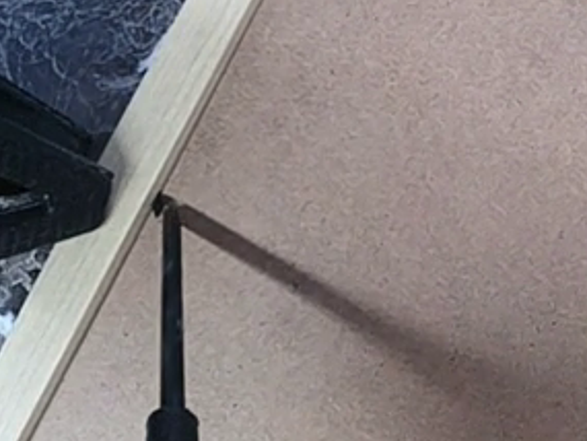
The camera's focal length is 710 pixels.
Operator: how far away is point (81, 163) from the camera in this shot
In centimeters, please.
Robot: Close to 15.8 centimeters.
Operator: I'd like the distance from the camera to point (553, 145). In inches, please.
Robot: 6.2 inches from the camera.
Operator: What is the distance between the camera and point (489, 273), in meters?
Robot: Roughly 0.155 meters from the viewpoint.
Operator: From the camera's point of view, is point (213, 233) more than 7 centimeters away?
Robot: yes
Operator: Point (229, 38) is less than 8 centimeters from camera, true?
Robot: no
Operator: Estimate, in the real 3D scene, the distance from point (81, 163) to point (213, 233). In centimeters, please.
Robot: approx 3.6 centimeters
